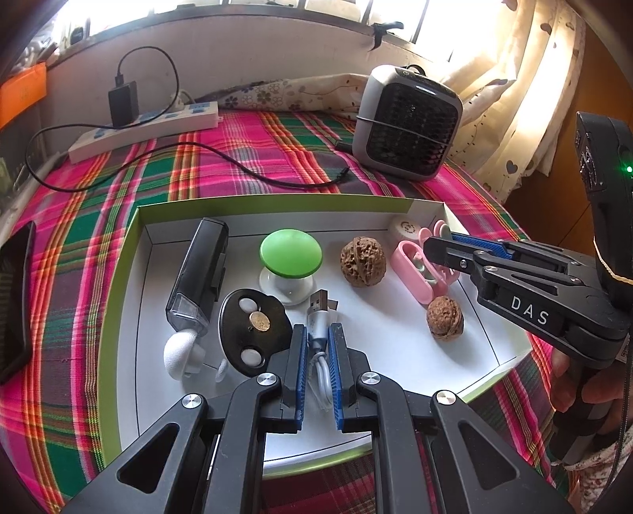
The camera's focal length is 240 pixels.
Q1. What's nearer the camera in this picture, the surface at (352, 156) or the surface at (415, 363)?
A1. the surface at (415, 363)

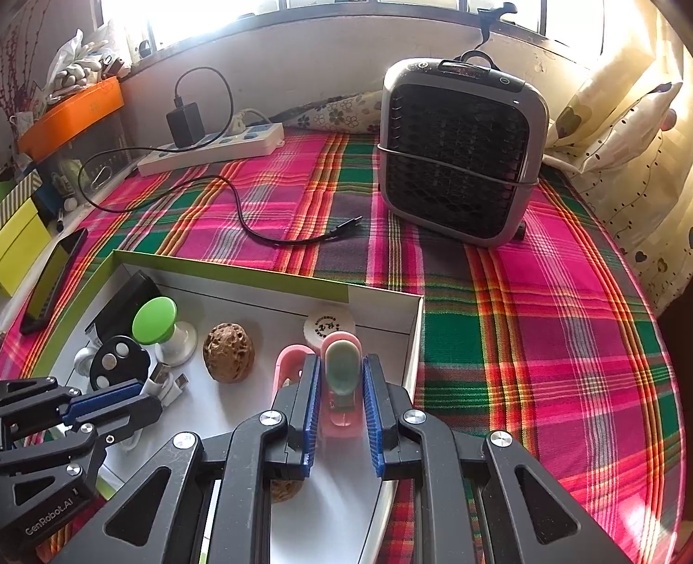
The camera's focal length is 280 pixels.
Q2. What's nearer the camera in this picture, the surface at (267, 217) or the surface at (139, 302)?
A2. the surface at (139, 302)

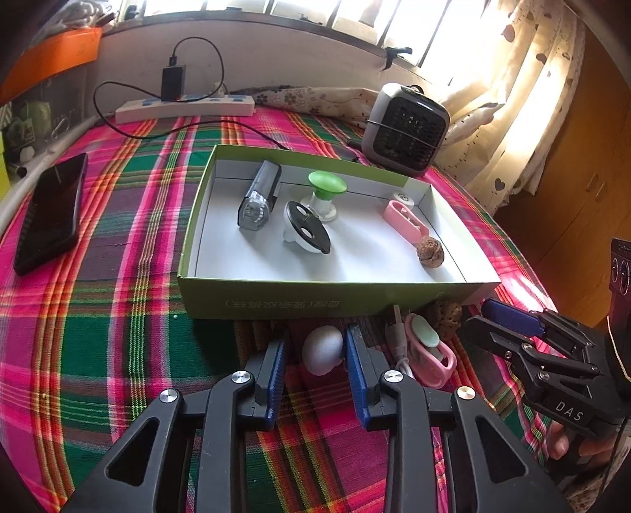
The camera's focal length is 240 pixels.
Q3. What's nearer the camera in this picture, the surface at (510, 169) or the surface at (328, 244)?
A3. the surface at (328, 244)

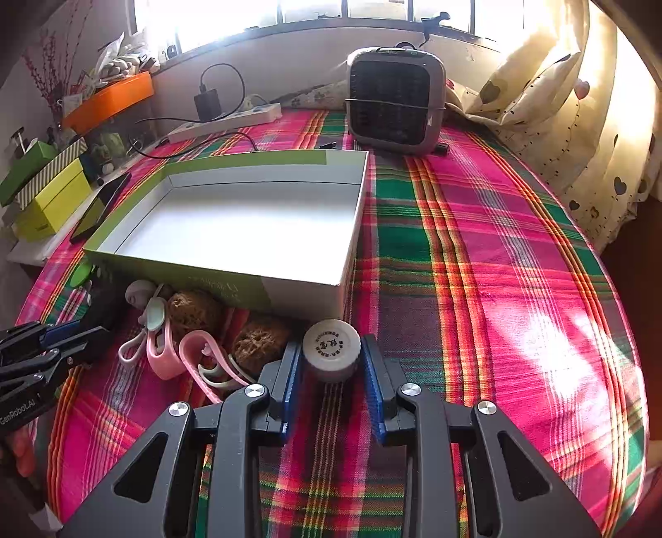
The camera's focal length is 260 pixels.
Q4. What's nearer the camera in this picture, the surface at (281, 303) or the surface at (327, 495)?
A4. the surface at (327, 495)

